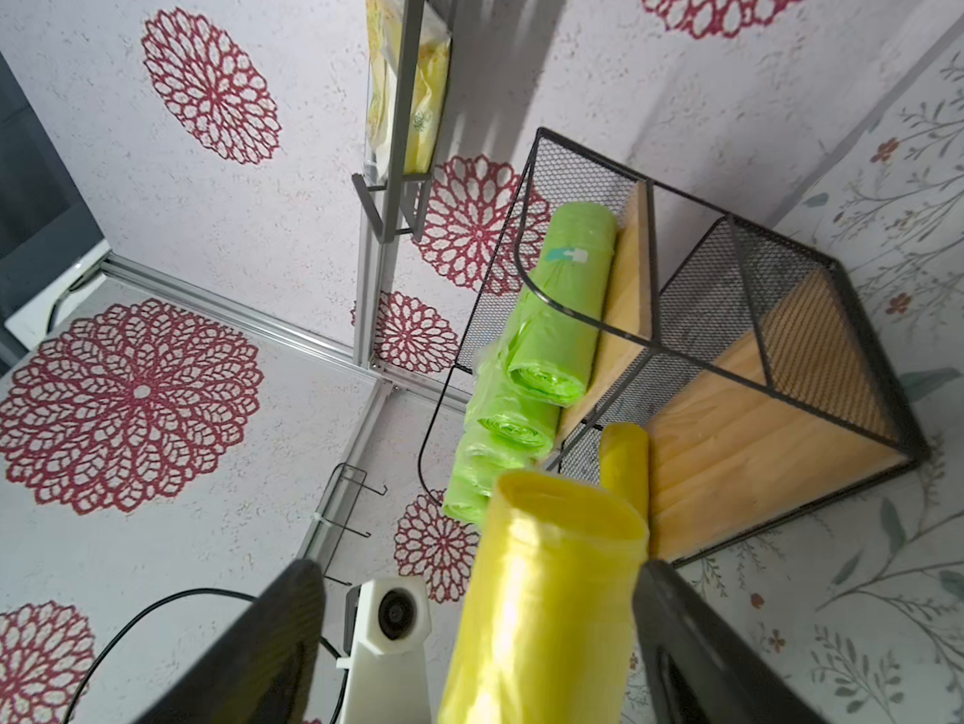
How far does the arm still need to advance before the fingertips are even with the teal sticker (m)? 0.226
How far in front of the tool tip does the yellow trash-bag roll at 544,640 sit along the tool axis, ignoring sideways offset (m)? 0.015
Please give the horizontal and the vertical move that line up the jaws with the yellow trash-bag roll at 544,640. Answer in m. 0.019 to the right, 0.043 down
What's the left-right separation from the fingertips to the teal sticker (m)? 0.061 to the right
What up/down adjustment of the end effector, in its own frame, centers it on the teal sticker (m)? 0.003 up
